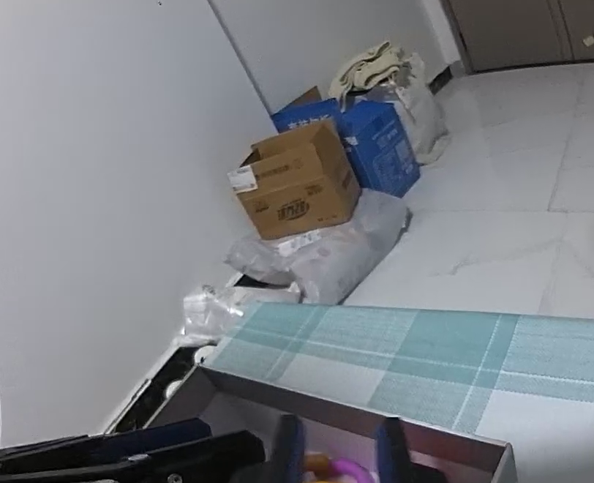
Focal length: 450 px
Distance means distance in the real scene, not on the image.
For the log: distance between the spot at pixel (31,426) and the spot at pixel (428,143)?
Roughly 1446 mm.

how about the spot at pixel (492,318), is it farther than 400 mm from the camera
No

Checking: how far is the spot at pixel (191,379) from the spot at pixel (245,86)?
Looks like 1165 mm.

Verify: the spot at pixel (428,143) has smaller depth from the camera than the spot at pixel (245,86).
No

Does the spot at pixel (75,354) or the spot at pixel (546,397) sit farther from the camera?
The spot at pixel (75,354).

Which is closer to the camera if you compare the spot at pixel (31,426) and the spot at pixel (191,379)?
Should be the spot at pixel (191,379).

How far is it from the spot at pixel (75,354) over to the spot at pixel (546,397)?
Around 977 mm, point to point.

